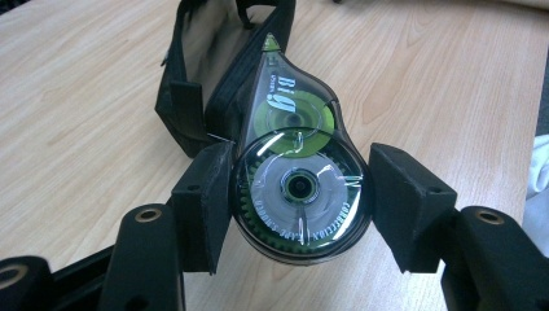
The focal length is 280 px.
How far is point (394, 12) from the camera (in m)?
0.34
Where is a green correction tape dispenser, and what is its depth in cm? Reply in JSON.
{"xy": [302, 196], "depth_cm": 9.3}
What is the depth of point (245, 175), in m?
0.10
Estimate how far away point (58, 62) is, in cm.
30.7
